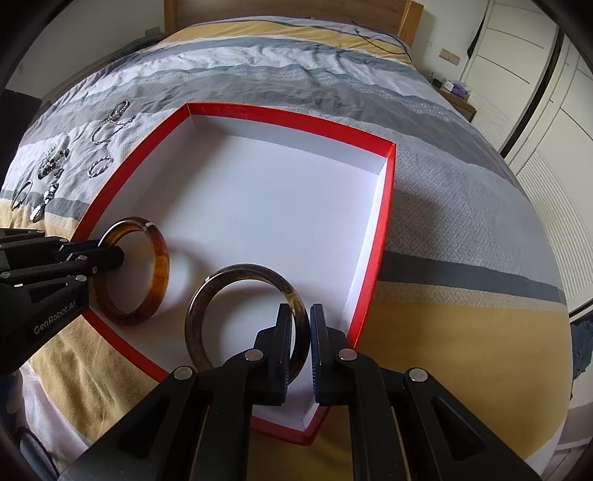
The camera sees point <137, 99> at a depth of twenty-seven centimetres.
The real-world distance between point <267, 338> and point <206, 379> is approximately three centimetres.
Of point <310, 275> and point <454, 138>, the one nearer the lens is point <310, 275>.
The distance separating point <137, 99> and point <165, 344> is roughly forty-four centimetres.
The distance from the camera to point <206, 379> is six centimetres.
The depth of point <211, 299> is thirteen centimetres.
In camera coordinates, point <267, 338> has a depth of eight centimetres.
